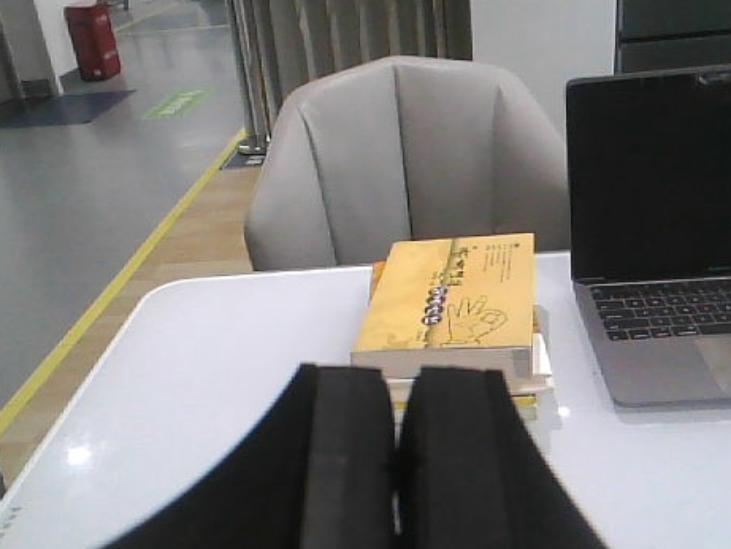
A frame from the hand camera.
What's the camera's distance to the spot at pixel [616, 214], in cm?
77
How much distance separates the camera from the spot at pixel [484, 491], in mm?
86
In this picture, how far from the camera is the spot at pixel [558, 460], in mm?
579
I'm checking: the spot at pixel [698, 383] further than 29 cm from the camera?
Yes.
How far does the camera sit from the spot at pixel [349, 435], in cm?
10
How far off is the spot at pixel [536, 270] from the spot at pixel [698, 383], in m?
0.26
